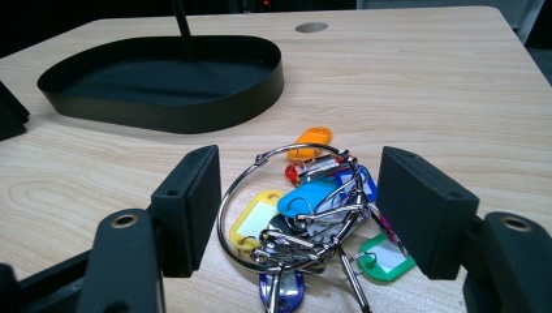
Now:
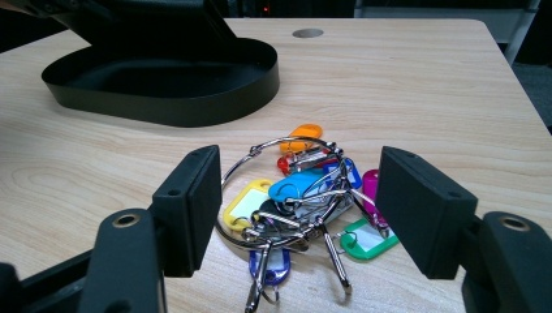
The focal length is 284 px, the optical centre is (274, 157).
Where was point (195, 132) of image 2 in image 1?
[198, 139]
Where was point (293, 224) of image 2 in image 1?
[306, 245]
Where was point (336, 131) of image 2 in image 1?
[347, 133]
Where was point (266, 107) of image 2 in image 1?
[270, 109]
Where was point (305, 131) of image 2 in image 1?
[314, 135]
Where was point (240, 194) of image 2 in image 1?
[247, 208]
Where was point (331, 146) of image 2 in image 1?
[343, 154]
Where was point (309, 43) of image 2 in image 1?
[313, 38]
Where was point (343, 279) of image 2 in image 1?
[363, 305]
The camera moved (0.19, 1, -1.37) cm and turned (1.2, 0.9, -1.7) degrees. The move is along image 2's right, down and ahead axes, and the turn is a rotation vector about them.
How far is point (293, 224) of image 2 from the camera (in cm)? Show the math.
In image 1: (306, 245)
Lens distortion: small
Corrected for the turn = (306, 245) rotated by (-1.2, -0.9, 1.7) degrees = (299, 252)
Parallax in y = 252 - 224 = 28 px
Pixels from centre = 252 - 157 = 95 px
Depth = (focal length * move down - pixels from centre * move ahead) / parallax = (284 * 1 - 95 * (-1.37)) / 28 = (284 - (-130.15)) / 28 = 414.15 / 28 = 14.8 cm
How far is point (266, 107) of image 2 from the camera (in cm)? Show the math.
In image 1: (270, 109)
Lens distortion: small
Corrected for the turn = (270, 109) rotated by (-1.2, -0.9, 1.7) degrees = (267, 115)
Parallax in y = 115 - 107 = 8 px, too small to triangulate
Depth ~ 27.8 cm
